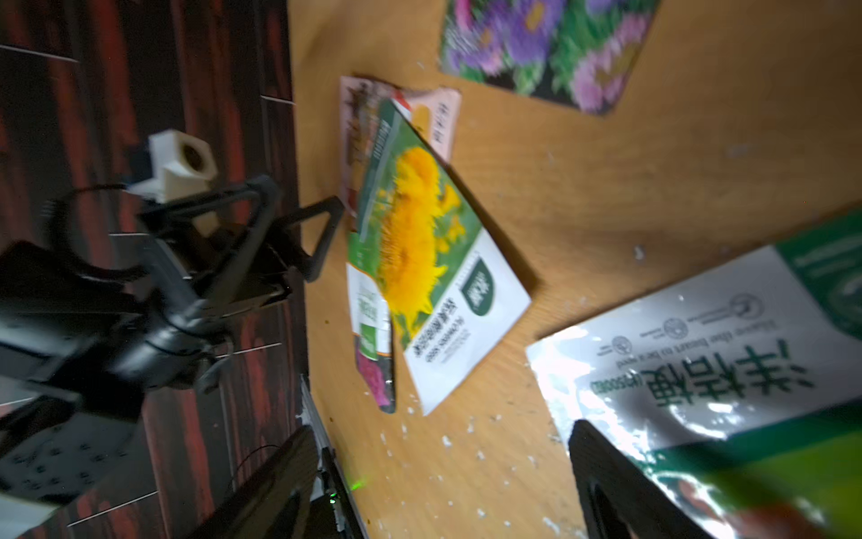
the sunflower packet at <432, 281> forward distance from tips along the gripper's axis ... 0.10 m.
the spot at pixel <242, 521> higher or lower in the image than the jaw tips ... Lower.
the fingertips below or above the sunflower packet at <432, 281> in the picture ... Below.
